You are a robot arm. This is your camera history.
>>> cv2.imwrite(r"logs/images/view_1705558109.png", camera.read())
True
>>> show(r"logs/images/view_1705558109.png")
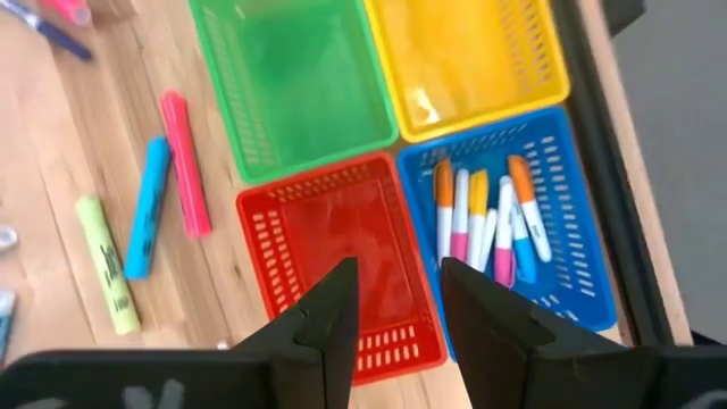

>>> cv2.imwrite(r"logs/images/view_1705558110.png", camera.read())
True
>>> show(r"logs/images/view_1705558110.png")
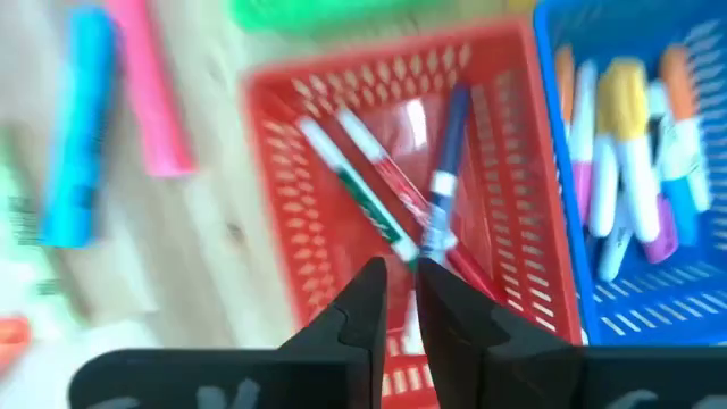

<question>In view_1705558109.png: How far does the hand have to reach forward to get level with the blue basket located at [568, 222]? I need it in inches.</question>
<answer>5.8in</answer>
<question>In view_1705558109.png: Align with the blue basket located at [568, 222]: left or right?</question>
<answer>right</answer>
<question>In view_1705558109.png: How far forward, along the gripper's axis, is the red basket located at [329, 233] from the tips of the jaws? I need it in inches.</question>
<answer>7.3in</answer>
